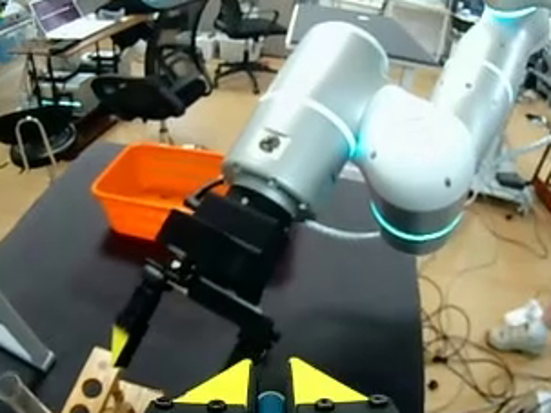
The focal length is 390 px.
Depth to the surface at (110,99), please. About 62.5 in
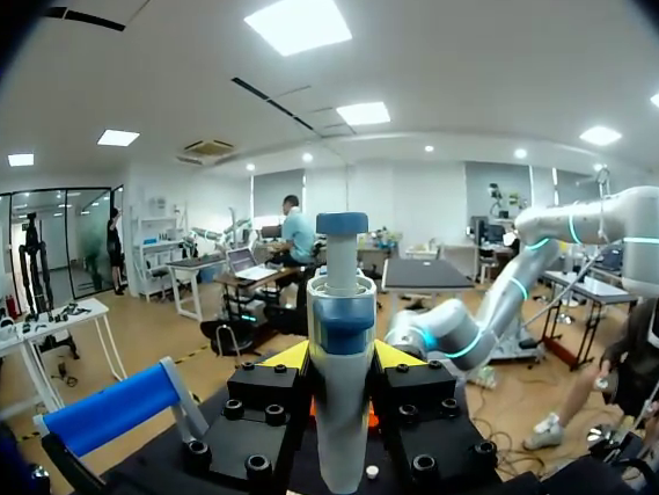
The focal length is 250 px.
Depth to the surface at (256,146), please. About 157.9 in
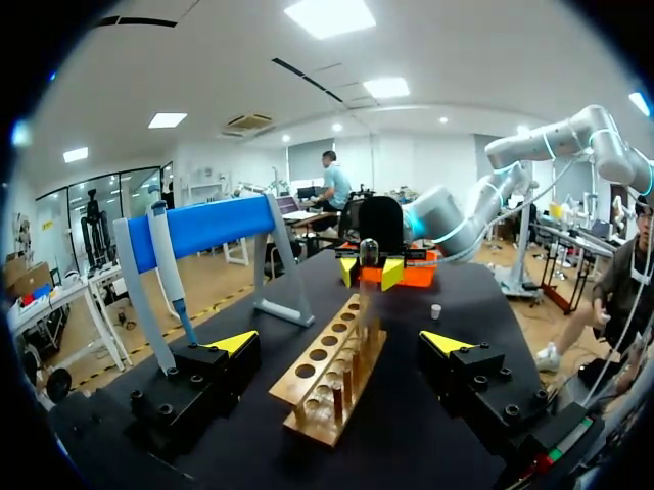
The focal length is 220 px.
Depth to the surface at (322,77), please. About 84.4 in
